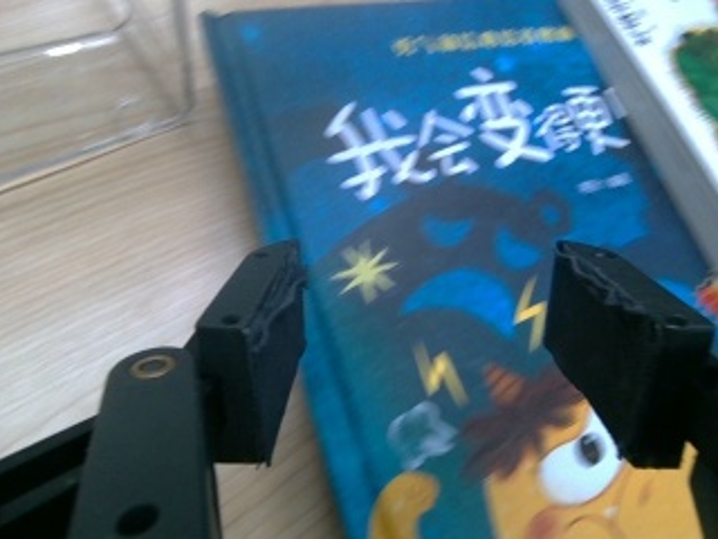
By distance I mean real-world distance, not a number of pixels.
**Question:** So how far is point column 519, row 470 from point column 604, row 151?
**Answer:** 12.0 cm

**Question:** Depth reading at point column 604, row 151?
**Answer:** 17.9 cm

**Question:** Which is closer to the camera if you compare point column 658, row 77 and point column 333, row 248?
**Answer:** Point column 333, row 248

